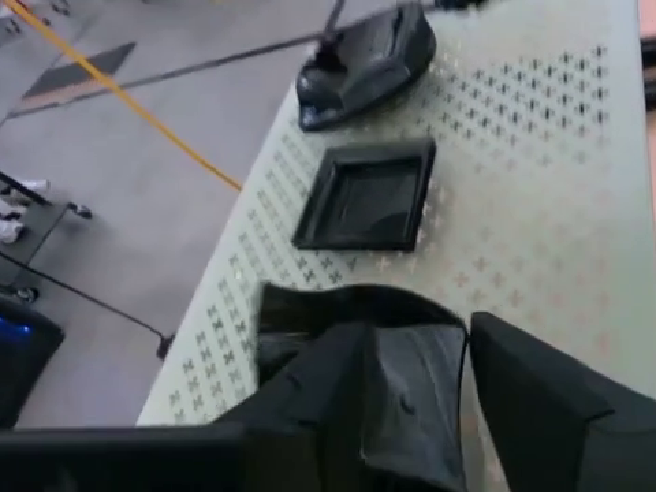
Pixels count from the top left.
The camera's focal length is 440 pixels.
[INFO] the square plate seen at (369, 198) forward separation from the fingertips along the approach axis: 4.6 inches
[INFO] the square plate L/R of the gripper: Left
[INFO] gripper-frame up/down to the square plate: 0.2 inches up
